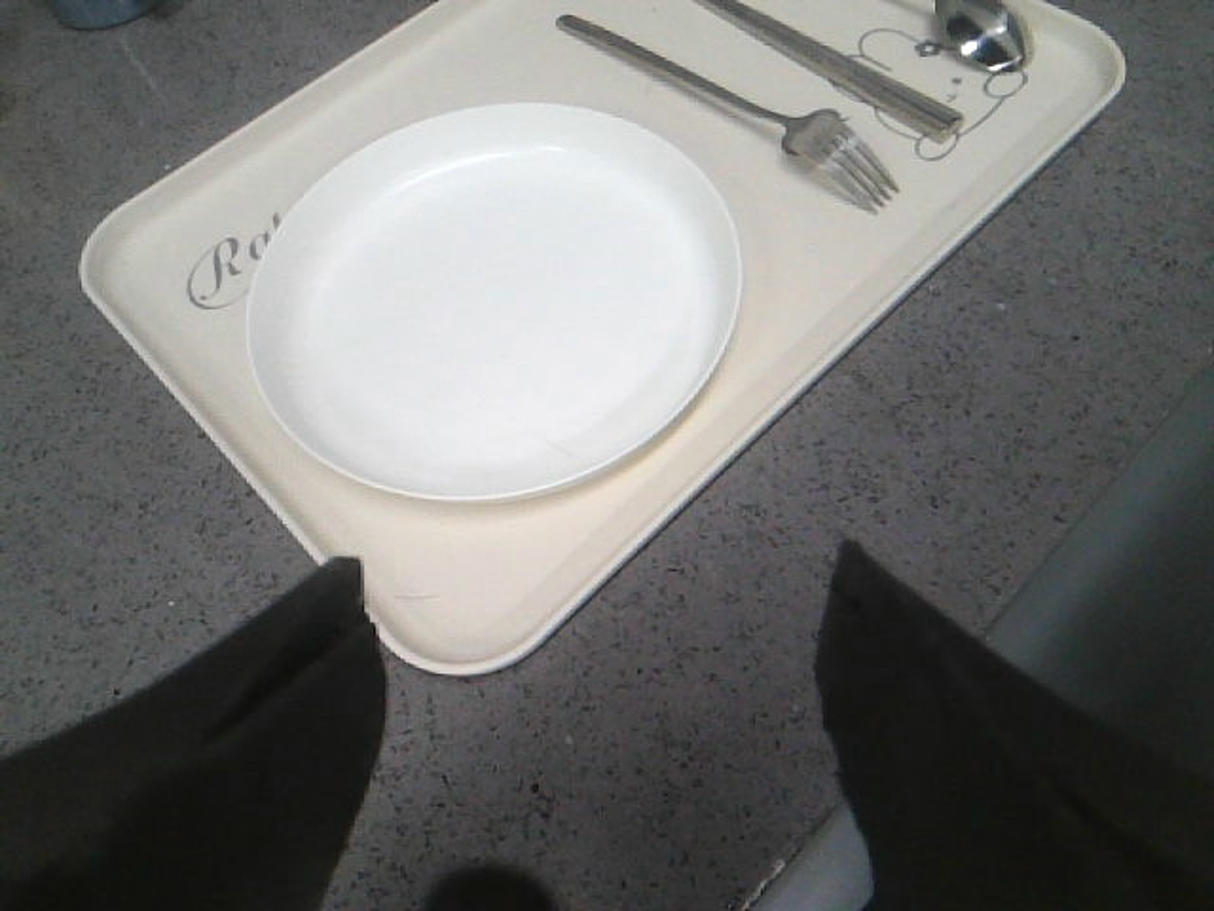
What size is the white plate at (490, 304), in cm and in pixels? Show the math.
Actual size: about 18.6 cm
Edges: (249, 301), (738, 301)
Apparent size = 738 - 249 = 489 px
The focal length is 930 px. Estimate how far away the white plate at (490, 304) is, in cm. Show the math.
Distance from the camera = focal length * actual size / apparent size = 930 * 18.6 / 489 = 35.4 cm
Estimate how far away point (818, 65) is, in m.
0.418
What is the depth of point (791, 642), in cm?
28.6
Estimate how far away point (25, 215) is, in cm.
42.2
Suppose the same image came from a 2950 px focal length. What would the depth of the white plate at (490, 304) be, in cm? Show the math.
Distance from the camera = focal length * actual size / apparent size = 2950 * 18.6 / 489 = 112.2 cm
